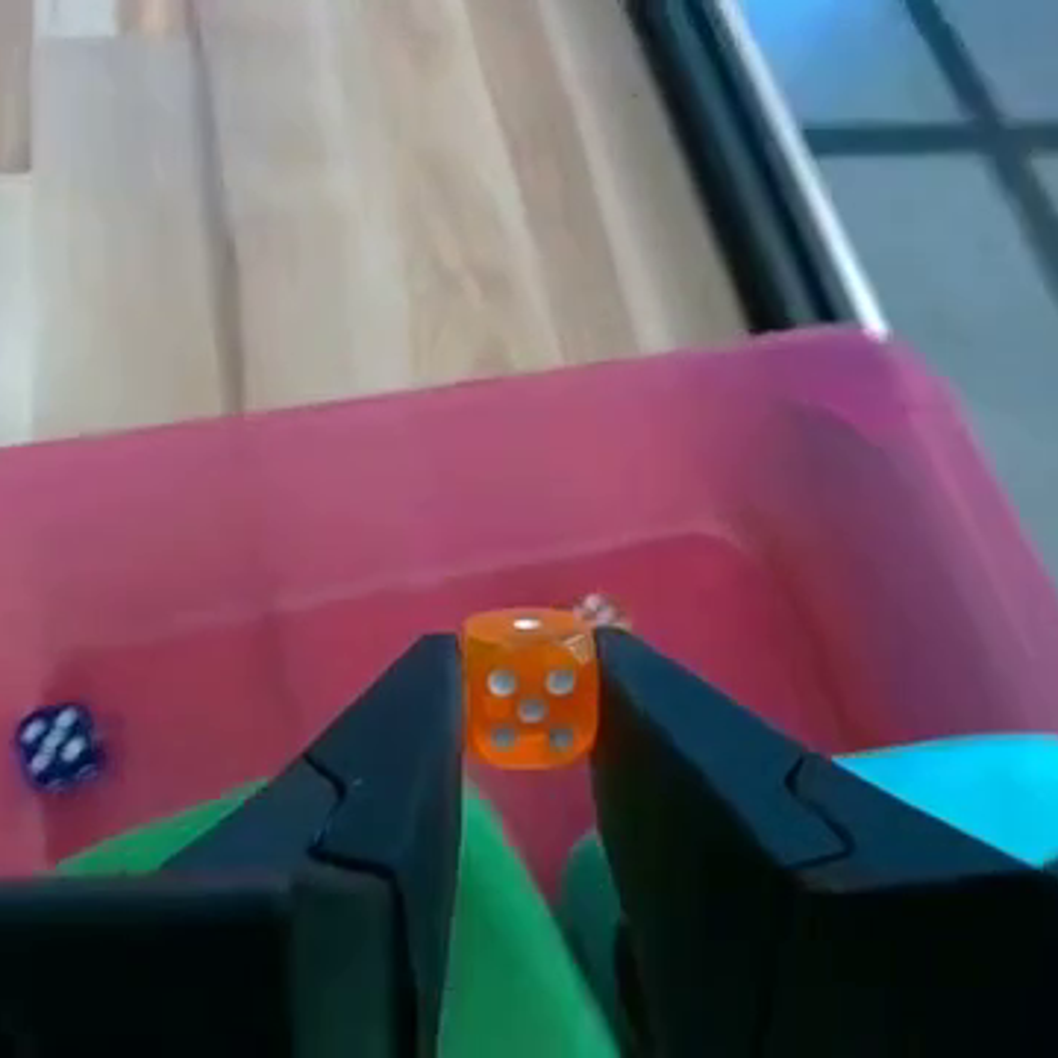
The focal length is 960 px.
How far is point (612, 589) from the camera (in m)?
0.22
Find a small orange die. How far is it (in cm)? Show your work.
Position in the image: (527, 686)
Endpoints: (529, 609), (529, 768)
Span in the image = 768 − 609 = 159 px
True span ≈ 1.6 cm
Depth = focal length × true span / span in the image = 960 × 1.6 / 159 = 9.7 cm
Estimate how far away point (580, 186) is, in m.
0.28
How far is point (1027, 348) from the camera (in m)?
1.38
